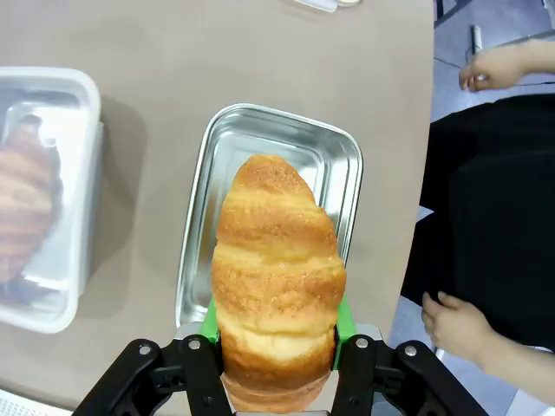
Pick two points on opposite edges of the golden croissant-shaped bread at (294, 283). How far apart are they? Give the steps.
True size ~ 4.8 cm
Opposite edges: (212, 283), (344, 283)
Apparent size = 344 - 212 = 132 px
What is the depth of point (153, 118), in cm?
24.6
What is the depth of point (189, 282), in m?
0.247
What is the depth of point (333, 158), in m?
0.267
